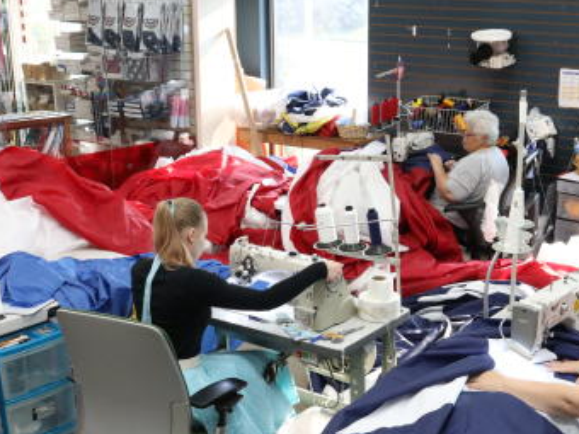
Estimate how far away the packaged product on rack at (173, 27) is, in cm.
654.3
